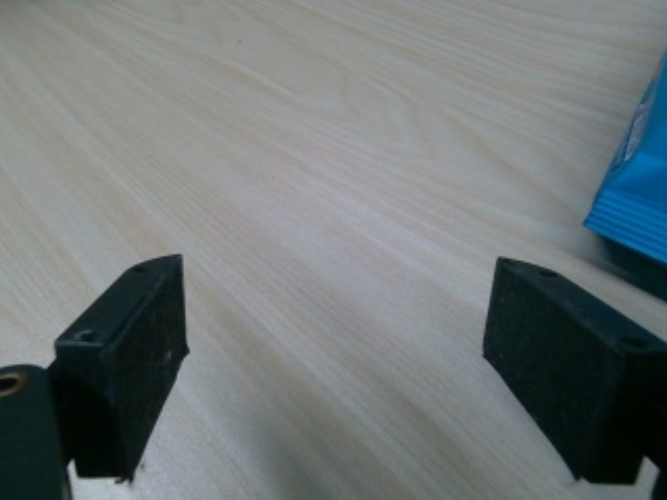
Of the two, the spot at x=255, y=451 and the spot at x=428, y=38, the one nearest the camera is the spot at x=255, y=451.
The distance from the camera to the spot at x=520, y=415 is 12.4 centimeters.
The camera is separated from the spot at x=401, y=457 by 11.8 centimeters.
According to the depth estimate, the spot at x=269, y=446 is 12.1 centimeters from the camera.
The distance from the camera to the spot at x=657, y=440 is 6.8 centimeters.
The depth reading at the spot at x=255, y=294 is 14.9 centimeters.
